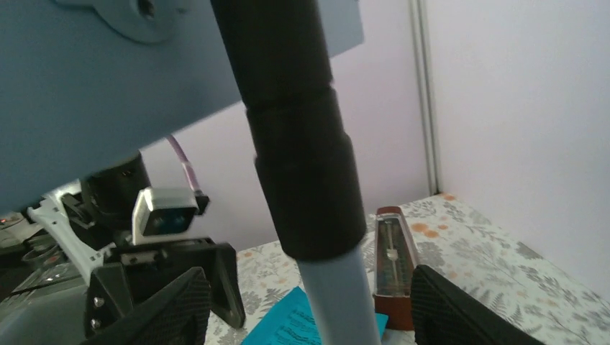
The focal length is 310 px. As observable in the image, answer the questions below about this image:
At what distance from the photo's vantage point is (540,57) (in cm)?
47.0

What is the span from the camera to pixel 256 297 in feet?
2.20

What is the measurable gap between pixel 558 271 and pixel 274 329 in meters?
0.52

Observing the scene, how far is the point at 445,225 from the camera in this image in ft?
2.44

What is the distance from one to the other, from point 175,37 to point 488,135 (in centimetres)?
70.2

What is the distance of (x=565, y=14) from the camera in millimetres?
414

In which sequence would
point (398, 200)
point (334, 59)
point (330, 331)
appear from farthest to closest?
point (398, 200) > point (334, 59) > point (330, 331)

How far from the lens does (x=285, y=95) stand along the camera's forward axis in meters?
0.06

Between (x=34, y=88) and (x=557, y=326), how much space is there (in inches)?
24.94

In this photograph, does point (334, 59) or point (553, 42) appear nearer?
point (553, 42)

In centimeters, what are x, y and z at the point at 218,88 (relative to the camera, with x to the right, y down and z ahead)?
(-2.8, -2.7, 9.7)

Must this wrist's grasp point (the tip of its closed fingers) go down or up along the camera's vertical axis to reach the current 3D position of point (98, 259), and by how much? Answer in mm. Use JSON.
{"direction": "down", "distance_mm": 113}

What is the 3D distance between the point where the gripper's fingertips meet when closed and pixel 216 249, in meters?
0.23

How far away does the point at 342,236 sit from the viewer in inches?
2.88

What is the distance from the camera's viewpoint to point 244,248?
917mm

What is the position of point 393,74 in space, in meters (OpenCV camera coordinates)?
(0.226, -0.263, 0.803)

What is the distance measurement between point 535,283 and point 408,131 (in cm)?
46.8

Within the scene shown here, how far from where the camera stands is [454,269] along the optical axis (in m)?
0.61

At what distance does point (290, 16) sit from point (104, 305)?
0.28 m

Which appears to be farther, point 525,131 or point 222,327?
point 222,327

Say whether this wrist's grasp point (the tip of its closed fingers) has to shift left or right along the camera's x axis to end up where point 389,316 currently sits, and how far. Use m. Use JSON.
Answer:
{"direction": "right", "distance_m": 0.136}

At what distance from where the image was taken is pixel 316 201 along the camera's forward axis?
0.225ft

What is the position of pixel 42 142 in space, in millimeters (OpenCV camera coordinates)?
(-55, -7, 63)

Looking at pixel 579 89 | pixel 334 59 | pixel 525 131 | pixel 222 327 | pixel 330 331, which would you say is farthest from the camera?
pixel 334 59

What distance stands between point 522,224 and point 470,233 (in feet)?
0.35

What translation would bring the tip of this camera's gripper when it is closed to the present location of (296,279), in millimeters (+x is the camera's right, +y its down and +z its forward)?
(-24, 200, 597)

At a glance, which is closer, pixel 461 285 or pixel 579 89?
pixel 579 89
